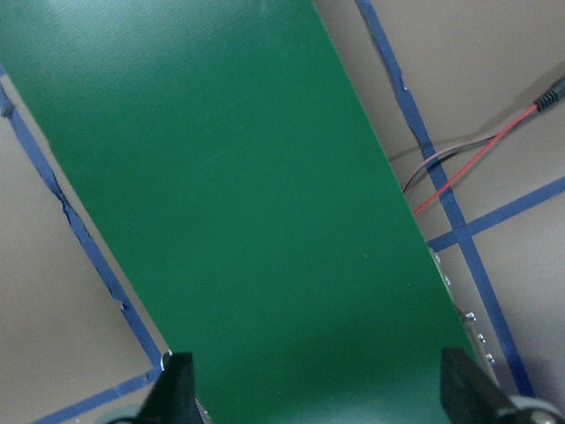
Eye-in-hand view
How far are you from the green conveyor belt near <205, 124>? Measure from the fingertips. 12.2 cm
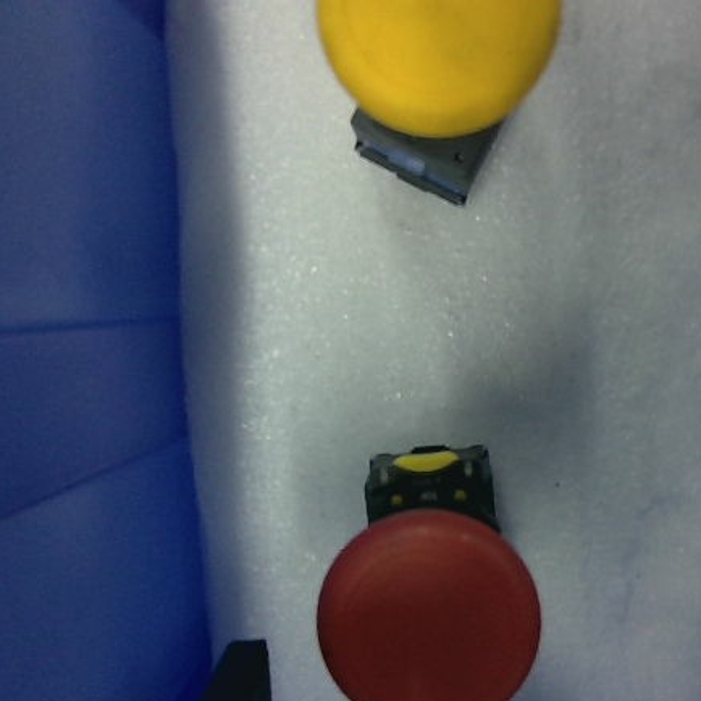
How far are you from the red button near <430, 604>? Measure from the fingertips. 4.3 cm
